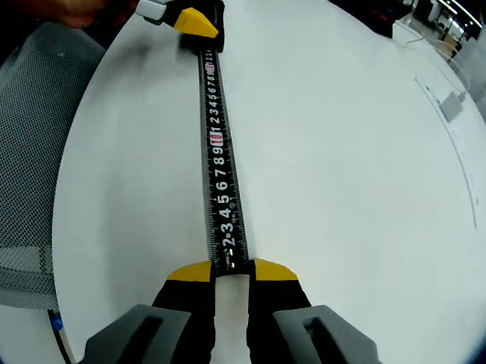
width across the black tape measure @ [229, 256] (inches) ... 0.8
the black tape measure @ [229, 256] range from camera (inches) ... 4.2
